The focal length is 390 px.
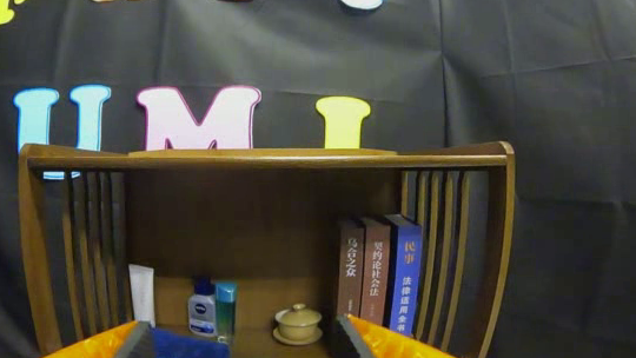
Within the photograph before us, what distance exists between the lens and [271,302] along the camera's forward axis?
70.8 cm

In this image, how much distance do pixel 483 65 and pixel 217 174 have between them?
923mm

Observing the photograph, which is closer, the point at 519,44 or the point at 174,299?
the point at 174,299

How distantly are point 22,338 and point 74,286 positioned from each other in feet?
2.92

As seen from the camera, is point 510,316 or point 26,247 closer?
point 26,247

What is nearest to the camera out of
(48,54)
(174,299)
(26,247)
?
(26,247)

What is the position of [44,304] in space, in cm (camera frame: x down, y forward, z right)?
(16.5, 32.3, -29.1)

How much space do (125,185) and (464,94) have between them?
3.453 feet

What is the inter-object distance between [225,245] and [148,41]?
74.8cm

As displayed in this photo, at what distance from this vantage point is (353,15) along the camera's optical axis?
1.14m

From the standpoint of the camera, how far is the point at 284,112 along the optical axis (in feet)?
3.53

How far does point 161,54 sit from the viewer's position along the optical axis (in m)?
1.00

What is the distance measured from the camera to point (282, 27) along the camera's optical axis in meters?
1.08

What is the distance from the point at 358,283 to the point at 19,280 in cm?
101.1

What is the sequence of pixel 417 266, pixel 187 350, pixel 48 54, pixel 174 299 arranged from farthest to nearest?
pixel 48 54
pixel 174 299
pixel 417 266
pixel 187 350

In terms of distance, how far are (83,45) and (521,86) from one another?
130.6cm

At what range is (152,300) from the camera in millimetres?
607

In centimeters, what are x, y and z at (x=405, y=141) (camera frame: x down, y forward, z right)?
(-12.7, 116.2, 27.3)

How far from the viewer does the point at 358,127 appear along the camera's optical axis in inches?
44.23

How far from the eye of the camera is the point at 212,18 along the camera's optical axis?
3.392ft

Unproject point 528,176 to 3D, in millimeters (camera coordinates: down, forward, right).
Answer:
(-5, 948, 583)

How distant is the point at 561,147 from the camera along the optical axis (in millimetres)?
864

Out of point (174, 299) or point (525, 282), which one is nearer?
point (174, 299)
